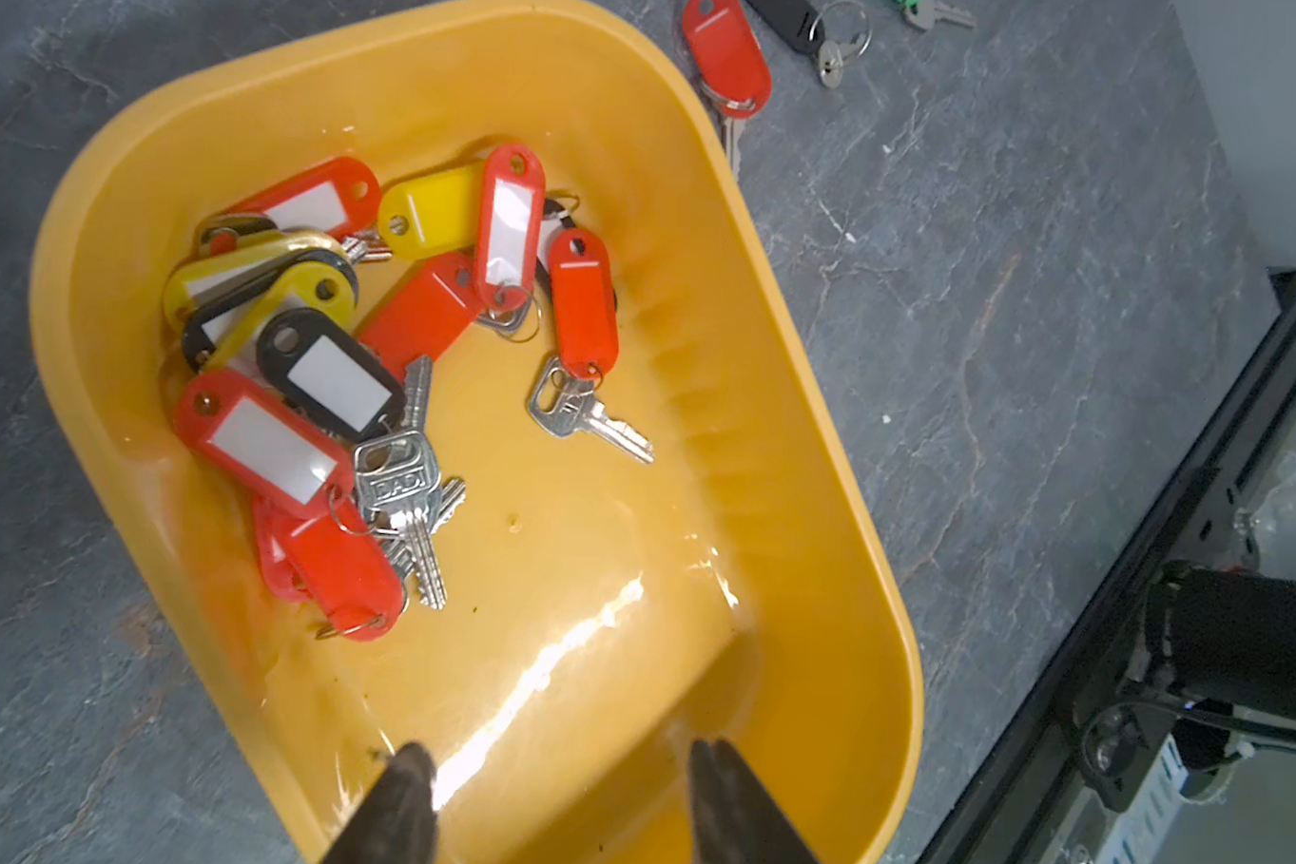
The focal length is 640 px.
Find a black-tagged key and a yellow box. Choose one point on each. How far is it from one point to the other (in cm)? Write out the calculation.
Black-tagged key: at (324, 372), depth ≈ 17.2 cm
Yellow box: at (673, 602), depth ≈ 23.5 cm
Offset across the image ≈ 13.0 cm
Depth offset = 23.5 - 17.2 = 6.3 cm
Total distance = √(offset across the image² + depth offset²) = √(13.0² + 6.3²) = 14.4 cm
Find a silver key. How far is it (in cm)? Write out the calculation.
Position in the image: (578, 412)
Edge pixels: (536, 383), (653, 462)
Apparent size = √((653 - 536)² + (462 - 383)²) = 141 px
True size ≈ 5.1 cm
Distance = focal length × true size / apparent size = 640 × 5.1 / 141 = 23.1 cm
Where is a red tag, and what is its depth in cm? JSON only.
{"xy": [578, 253], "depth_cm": 22.1}
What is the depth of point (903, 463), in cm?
29.0
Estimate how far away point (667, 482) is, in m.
0.235
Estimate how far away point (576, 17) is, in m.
0.159
